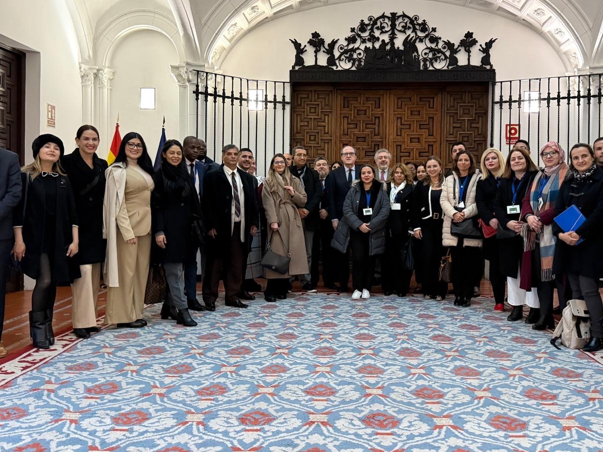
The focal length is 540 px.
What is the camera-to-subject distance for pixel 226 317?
4.79 meters

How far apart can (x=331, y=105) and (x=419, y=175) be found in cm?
304

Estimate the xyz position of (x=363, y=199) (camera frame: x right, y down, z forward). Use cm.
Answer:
(66, -28, 574)

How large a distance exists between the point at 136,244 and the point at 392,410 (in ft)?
8.42

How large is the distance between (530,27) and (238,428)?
8141 mm

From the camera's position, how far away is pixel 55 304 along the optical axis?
548cm

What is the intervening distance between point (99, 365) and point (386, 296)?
3.23 metres

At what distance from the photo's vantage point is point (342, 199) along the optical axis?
19.8ft

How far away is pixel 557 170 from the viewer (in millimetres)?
4160

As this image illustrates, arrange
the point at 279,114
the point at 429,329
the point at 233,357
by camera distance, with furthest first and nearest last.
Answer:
1. the point at 279,114
2. the point at 429,329
3. the point at 233,357

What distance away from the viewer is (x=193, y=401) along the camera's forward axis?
109 inches

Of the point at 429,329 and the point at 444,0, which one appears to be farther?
the point at 444,0

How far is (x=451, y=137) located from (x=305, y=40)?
2.82 meters

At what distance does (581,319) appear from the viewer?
3.71 meters

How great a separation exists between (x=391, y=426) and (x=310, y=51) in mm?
7239

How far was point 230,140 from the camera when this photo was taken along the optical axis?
28.4 ft

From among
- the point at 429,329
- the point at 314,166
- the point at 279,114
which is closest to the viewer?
the point at 429,329

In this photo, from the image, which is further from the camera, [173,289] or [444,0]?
[444,0]

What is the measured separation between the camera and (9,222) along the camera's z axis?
3.67 m

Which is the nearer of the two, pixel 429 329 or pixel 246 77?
pixel 429 329

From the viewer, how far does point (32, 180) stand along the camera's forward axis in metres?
3.79

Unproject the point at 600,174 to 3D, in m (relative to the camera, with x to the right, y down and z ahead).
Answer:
(2.14, -0.36, 3.76)

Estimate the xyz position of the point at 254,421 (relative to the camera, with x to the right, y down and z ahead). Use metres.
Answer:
(-0.21, 0.88, 2.52)
